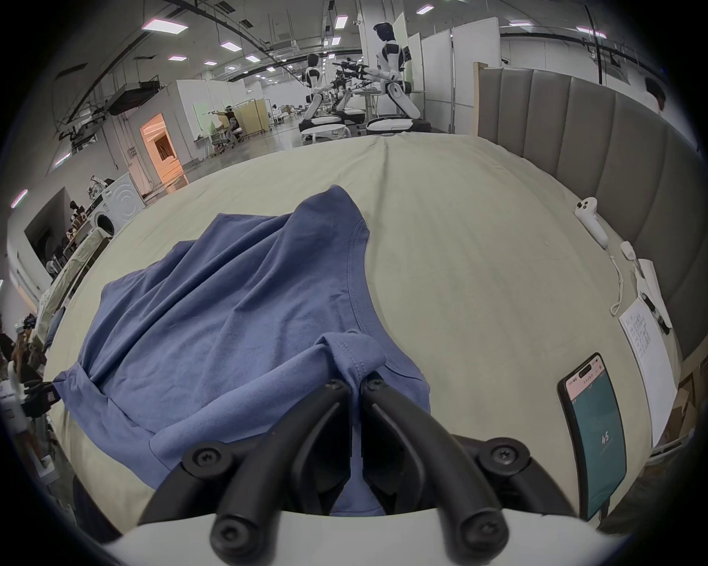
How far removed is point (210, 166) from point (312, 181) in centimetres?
566.8

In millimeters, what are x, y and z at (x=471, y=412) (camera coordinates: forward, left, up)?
(114, -83, -91)

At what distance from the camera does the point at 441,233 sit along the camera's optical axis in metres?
0.241

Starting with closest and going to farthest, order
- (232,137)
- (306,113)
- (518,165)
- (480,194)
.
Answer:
(480,194)
(518,165)
(306,113)
(232,137)

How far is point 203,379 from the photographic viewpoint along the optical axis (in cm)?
13.0

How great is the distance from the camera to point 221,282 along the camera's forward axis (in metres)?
0.189

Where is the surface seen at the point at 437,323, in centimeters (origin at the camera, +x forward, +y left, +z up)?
(16.5, -7.0, -3.3)

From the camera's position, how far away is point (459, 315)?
166 mm

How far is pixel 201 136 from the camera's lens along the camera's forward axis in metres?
4.336

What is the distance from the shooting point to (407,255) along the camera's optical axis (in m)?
0.221

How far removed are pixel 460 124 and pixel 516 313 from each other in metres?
3.284

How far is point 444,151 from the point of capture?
49.3 centimetres

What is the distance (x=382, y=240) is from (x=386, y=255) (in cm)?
2.8

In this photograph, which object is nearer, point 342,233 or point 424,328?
point 424,328

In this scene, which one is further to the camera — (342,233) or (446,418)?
(342,233)

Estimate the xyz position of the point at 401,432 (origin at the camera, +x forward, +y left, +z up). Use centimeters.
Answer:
(6.2, -1.7, -5.3)

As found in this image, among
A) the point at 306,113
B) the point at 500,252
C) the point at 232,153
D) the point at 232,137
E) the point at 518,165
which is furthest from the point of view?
the point at 232,137

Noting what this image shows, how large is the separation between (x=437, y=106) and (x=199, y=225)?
3.821m

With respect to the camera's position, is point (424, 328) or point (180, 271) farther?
point (180, 271)

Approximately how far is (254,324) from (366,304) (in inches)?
3.83

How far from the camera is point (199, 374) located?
0.134m

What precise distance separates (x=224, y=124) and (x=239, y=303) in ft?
26.403

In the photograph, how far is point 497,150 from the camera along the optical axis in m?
0.520
